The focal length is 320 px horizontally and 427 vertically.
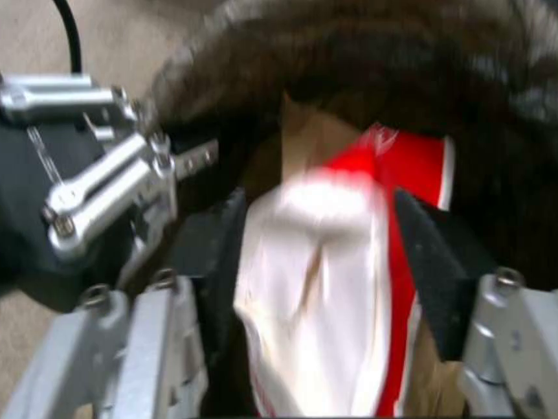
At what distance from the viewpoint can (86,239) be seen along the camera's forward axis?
0.480ft

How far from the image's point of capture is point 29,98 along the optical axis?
0.176 meters

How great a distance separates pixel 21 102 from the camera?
0.569 ft

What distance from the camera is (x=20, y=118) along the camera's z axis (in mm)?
173

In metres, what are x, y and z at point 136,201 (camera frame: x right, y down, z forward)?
(-0.074, -0.003, 0.166)

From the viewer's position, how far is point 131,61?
791mm

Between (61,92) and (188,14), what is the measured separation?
67.1 cm

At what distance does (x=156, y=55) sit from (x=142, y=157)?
69.4 centimetres

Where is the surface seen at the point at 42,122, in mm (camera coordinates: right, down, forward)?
(-132, -37, 180)

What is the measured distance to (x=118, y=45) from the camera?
82.2 centimetres

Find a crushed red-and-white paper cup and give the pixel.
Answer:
(330,287)

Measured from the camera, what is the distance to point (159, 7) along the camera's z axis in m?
0.818

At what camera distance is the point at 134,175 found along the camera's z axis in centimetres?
16.3
